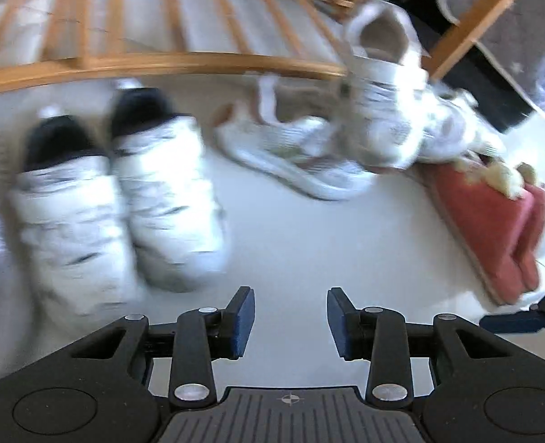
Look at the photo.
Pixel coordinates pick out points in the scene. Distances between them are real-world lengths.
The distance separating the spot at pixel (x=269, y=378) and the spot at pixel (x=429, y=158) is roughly 30 centimeters.
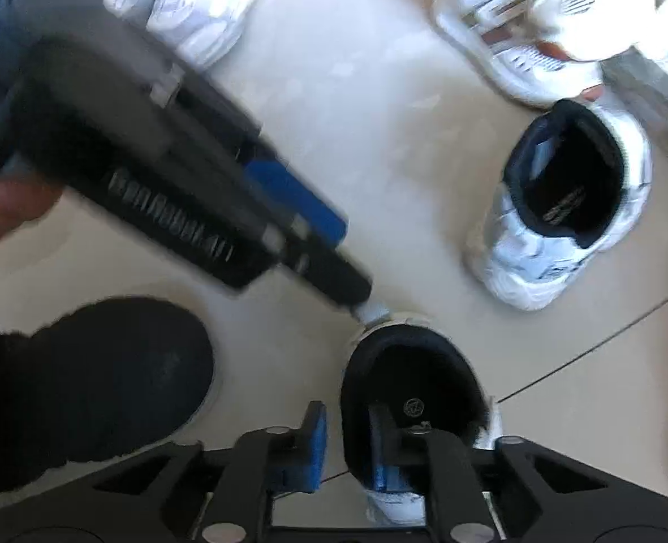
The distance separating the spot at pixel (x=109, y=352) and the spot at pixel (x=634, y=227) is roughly 34 centimeters.
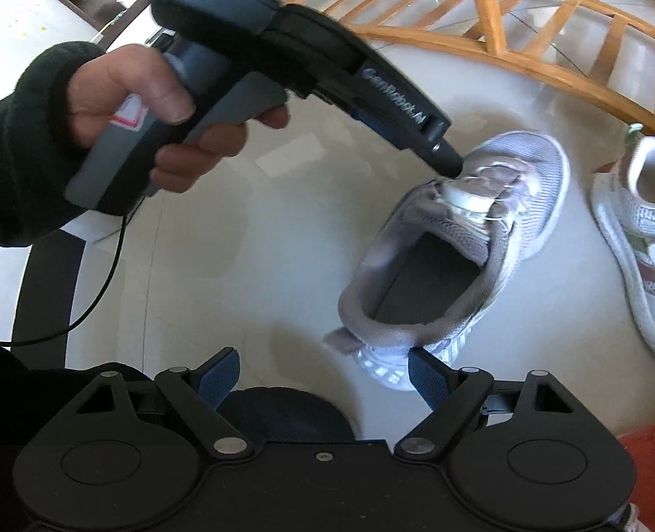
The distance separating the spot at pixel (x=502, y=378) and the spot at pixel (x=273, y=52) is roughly 21 centimeters.
